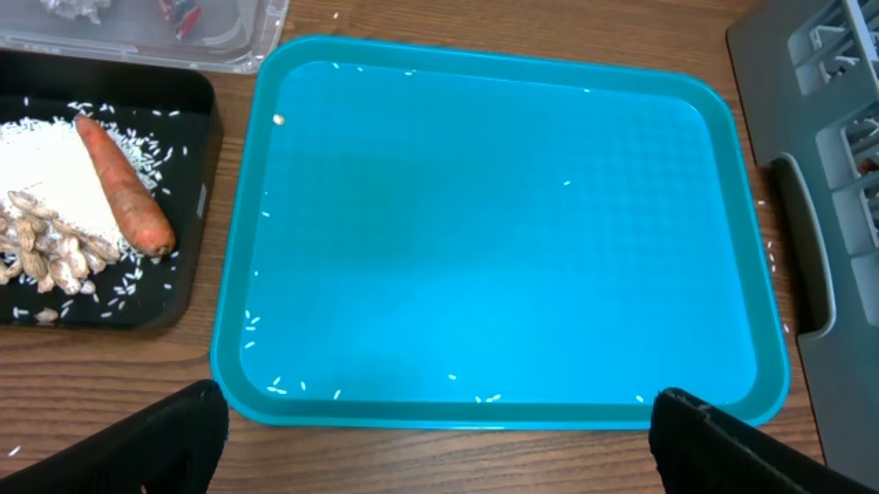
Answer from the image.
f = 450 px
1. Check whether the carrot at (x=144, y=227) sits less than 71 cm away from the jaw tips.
Yep.
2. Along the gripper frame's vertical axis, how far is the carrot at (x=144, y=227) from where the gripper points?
Down 4.5 cm.
